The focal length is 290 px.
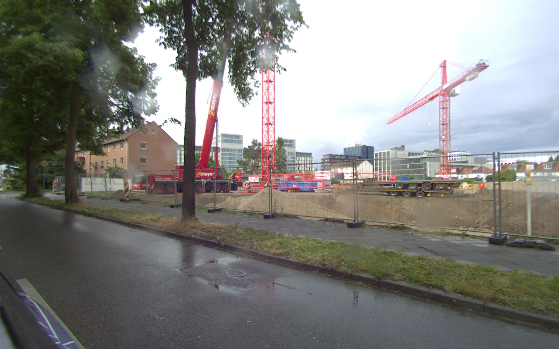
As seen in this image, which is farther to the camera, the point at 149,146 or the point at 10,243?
the point at 149,146

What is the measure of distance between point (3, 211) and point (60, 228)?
353 inches

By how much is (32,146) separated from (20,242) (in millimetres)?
21536

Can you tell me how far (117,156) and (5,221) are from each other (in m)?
48.0

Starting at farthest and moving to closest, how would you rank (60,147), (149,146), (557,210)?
1. (149,146)
2. (60,147)
3. (557,210)

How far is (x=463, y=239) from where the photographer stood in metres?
21.0

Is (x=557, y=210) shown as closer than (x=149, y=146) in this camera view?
Yes

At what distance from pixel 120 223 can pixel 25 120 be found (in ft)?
83.7

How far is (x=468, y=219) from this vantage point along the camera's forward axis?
25.9 meters

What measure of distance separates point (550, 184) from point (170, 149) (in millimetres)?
80892

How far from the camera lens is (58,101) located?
1973 cm

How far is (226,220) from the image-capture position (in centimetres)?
1058

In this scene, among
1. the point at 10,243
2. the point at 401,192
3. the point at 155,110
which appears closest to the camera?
the point at 10,243

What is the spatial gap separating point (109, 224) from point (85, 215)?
3.67 meters

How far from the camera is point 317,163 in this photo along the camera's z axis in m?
9.66

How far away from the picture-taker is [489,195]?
1278 inches

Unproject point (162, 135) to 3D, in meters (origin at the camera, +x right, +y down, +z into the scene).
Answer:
(-22.23, -7.34, 57.18)

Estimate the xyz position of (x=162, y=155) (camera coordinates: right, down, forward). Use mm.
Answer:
(-22124, -3450, 57017)

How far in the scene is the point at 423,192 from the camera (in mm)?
31240

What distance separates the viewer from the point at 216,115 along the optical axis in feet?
146

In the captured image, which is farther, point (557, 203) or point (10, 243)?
point (557, 203)

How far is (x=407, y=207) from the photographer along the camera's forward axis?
29.9 m

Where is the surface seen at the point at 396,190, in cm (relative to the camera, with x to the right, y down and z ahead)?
(1369, 192, 3289)
